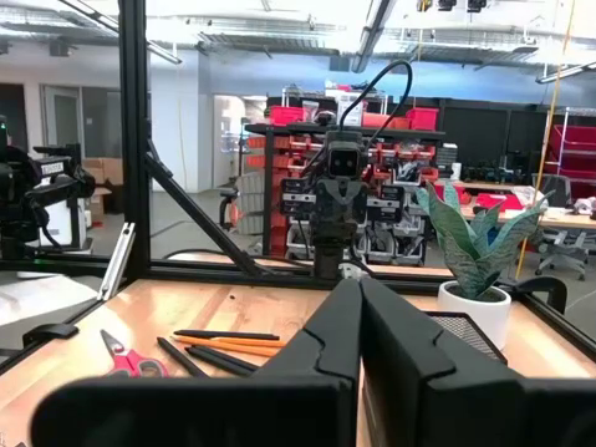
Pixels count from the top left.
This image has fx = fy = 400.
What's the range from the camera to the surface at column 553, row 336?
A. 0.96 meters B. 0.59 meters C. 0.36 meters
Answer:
B
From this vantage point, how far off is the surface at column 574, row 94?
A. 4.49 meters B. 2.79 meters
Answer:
A
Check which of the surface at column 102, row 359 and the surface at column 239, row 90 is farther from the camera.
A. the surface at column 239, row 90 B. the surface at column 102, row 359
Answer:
A
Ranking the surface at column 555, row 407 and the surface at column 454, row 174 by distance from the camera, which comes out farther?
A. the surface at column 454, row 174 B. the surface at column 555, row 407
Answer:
A
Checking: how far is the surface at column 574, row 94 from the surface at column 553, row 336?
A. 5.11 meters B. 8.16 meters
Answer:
A
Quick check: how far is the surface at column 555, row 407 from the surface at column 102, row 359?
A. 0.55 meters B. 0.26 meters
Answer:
A
